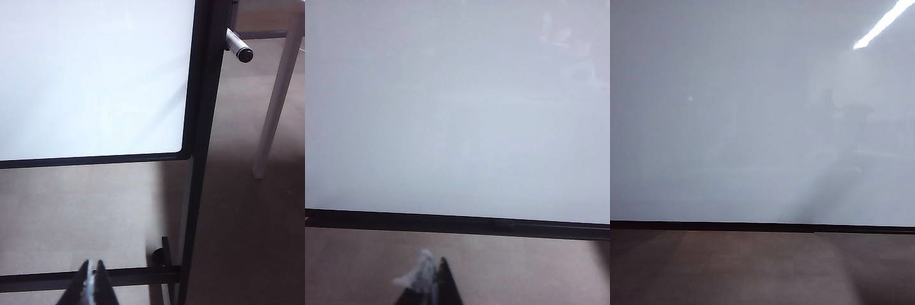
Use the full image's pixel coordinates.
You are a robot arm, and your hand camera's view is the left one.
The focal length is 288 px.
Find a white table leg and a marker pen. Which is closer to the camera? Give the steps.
White table leg: at (277, 95), depth ~ 118.4 cm
Marker pen: at (238, 48), depth ~ 33.8 cm
Depths: 33.8 < 118.4
Answer: marker pen
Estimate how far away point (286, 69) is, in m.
1.112
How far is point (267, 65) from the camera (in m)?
2.450
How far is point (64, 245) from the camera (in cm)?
117.2
